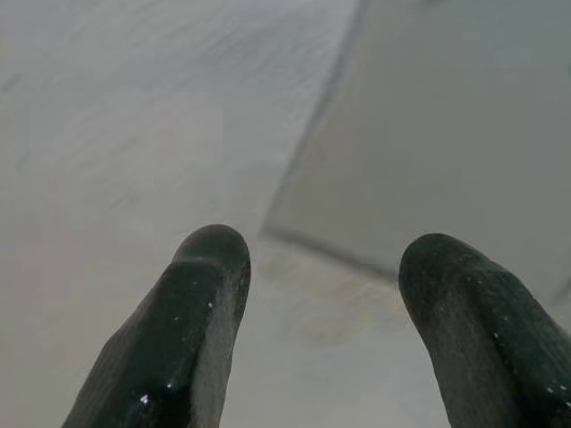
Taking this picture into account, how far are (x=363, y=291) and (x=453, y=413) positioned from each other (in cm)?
13.3

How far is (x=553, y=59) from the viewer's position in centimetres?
16.3

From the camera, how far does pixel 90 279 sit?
214mm

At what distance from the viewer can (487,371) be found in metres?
0.064

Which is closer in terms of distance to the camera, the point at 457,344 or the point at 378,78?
the point at 457,344

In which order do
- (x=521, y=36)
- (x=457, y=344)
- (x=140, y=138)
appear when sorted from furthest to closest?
(x=140, y=138)
(x=521, y=36)
(x=457, y=344)

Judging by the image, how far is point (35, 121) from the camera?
0.184 metres

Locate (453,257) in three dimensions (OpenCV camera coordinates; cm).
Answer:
(3.3, 0.8, 8.6)

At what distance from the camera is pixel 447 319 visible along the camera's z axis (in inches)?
3.10

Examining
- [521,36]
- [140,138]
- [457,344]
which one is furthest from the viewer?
[140,138]

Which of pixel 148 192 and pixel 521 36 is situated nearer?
pixel 521 36

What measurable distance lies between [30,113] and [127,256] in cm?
7.3

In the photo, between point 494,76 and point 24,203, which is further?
point 24,203

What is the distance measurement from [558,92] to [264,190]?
0.123m

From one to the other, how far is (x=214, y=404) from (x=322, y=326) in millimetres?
152

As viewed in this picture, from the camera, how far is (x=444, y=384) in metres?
0.082

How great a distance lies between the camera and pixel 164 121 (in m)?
0.182

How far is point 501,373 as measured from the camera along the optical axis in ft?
0.199

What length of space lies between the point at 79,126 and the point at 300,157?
93mm

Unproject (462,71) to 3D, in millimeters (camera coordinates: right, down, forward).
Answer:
(68, -55, 167)

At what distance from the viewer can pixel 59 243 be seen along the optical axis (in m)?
0.207

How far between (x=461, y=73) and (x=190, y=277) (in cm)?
14.2

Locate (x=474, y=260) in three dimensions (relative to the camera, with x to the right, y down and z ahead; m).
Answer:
(0.035, 0.009, 0.082)
